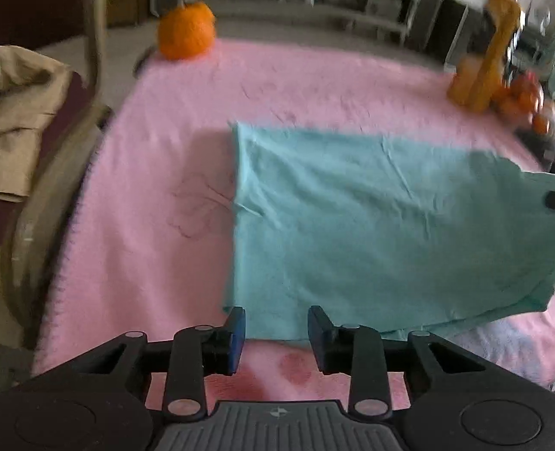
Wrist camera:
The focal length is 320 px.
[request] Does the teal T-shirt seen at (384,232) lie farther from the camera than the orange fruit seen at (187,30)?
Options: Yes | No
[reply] No
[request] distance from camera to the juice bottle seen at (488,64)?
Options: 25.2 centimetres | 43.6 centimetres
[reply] 43.6 centimetres
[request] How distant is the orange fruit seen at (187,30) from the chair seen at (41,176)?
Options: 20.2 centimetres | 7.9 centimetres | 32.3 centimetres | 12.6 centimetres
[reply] 32.3 centimetres
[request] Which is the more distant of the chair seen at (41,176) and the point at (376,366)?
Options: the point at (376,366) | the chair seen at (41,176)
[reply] the chair seen at (41,176)
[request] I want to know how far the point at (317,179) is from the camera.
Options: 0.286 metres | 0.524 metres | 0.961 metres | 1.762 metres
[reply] 0.286 metres
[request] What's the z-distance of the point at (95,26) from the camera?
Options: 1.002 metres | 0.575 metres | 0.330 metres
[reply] 0.330 metres
